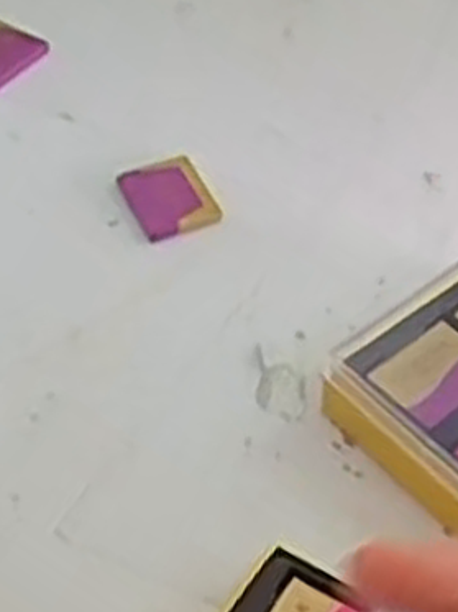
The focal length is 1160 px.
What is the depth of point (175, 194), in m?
0.475
